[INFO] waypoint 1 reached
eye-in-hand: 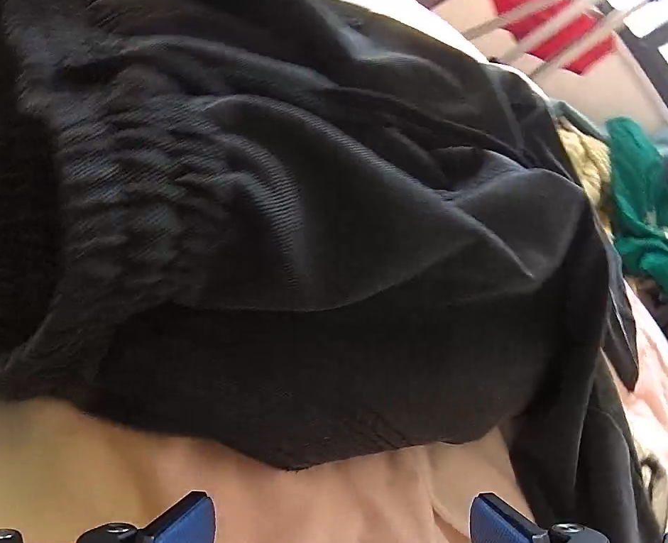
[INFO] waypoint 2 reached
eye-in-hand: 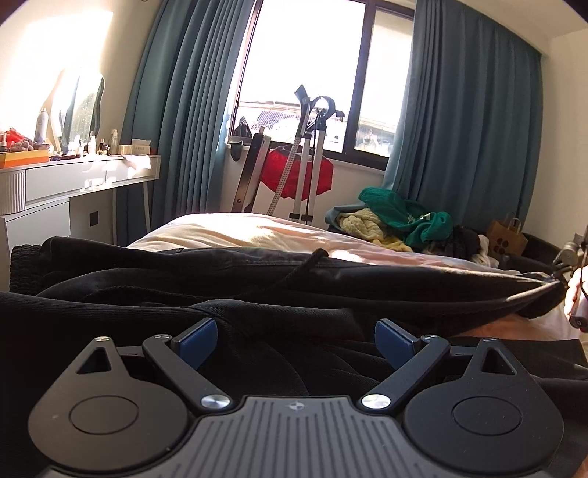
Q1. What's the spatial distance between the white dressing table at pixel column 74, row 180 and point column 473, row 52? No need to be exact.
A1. 2.6 meters

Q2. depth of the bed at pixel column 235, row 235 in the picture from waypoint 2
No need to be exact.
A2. 0.5 meters

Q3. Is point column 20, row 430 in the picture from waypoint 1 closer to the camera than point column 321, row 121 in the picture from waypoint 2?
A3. Yes

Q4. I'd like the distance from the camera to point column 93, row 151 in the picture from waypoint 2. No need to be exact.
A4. 1.2 meters

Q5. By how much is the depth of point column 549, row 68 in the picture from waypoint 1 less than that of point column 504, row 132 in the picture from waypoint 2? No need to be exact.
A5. 0.4 meters

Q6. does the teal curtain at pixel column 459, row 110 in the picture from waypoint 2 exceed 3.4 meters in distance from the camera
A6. No

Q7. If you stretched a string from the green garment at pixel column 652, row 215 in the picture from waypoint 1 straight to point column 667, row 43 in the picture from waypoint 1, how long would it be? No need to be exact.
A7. 0.6 meters

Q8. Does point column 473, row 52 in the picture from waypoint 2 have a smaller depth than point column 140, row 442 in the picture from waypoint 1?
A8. No

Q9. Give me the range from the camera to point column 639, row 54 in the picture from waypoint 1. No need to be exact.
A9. 1.5 meters

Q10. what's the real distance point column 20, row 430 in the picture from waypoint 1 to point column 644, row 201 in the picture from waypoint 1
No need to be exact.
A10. 1.7 meters

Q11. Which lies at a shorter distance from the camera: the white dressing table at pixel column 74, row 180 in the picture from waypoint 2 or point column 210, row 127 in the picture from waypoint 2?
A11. The white dressing table at pixel column 74, row 180 in the picture from waypoint 2

